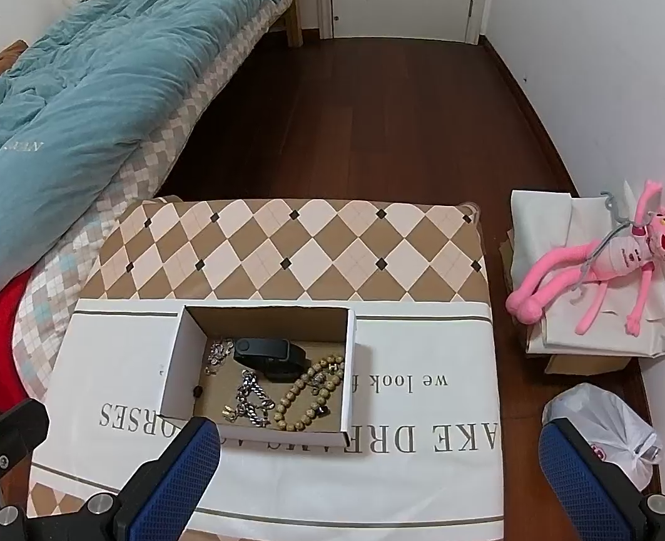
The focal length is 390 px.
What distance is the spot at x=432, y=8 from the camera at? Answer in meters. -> 1.794 meters from the camera.
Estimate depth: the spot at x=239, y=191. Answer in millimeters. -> Roughly 1239 millimeters from the viewpoint.
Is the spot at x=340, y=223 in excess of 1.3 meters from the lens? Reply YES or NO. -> NO
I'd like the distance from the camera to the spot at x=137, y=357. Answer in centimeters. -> 42.7 centimeters, roughly.
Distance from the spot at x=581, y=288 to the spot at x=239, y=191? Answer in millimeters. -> 1038 millimeters
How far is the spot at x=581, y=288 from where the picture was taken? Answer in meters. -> I'd estimate 0.717 meters.
